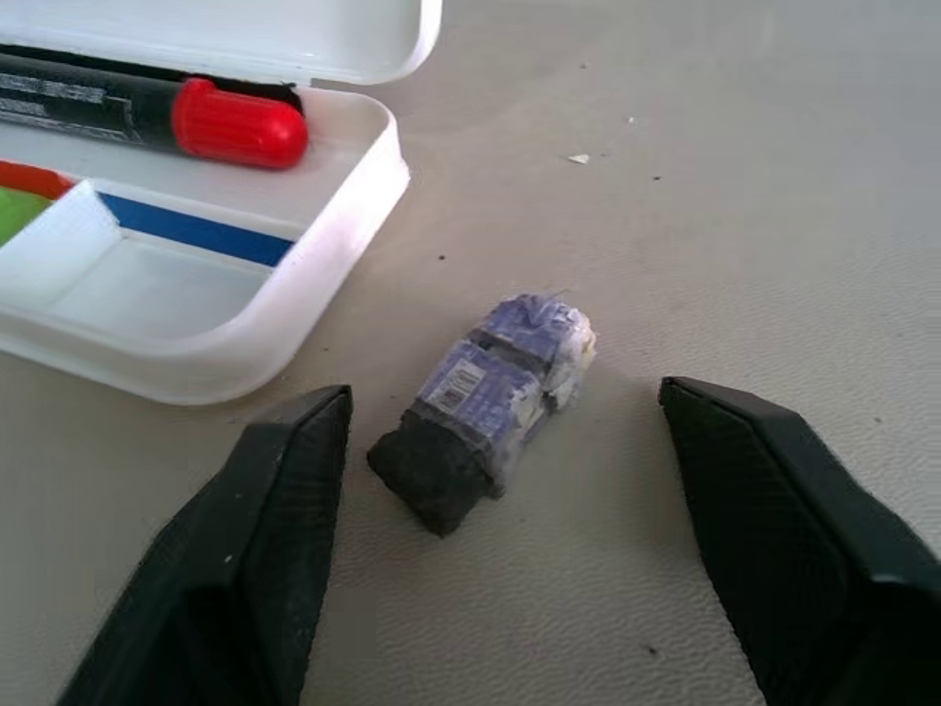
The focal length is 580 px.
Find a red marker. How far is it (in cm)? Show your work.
Position in the image: (197, 118)
Opposite edges: (145, 145), (157, 80)
Apparent size = √((157 − 145)² + (145 − 80)²) = 66 px
Real size ≈ 1.7 cm
Depth = focal length × real size ÷ apparent size = 580 × 1.7 ÷ 66 = 14.9 cm
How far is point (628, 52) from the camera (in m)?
0.18
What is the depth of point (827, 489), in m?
0.06
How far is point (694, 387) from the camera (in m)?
0.10
